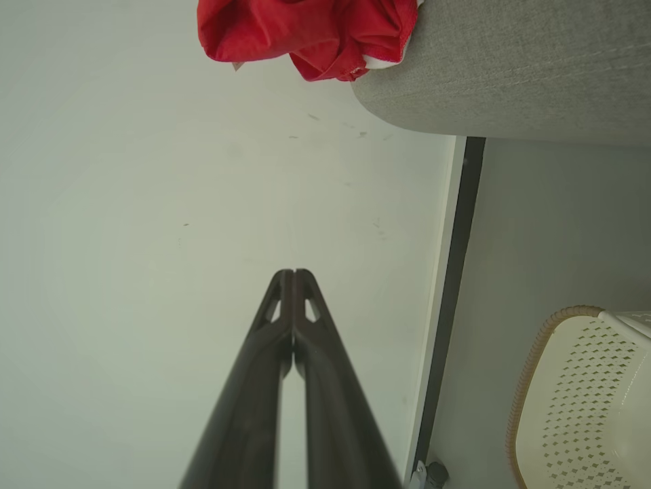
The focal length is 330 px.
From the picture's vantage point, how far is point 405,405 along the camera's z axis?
89.8 centimetres

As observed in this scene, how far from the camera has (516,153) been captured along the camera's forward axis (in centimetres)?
59.8

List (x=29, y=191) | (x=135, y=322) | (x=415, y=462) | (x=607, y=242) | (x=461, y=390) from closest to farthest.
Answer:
(x=607, y=242) < (x=29, y=191) < (x=135, y=322) < (x=461, y=390) < (x=415, y=462)

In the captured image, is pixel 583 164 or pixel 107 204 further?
pixel 107 204

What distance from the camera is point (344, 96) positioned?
1.935ft

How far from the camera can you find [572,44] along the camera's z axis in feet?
0.498

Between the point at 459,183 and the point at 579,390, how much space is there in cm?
40.8

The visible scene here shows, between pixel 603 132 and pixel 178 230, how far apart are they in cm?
60.9

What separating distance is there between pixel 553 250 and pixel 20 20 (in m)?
0.888

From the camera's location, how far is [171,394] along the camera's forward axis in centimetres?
74.1

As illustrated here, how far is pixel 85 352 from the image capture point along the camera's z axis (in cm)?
65.3

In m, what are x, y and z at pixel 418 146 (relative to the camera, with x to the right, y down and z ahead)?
(0.175, -0.186, 0.647)

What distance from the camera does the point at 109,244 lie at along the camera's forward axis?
59.1 centimetres

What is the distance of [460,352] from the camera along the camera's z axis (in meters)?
0.778

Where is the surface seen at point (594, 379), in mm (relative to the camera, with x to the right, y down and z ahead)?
(361, 180, 429)

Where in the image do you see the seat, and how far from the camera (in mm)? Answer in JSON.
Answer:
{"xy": [551, 67], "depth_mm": 169}

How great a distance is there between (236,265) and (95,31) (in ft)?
1.444

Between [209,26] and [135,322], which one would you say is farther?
[135,322]
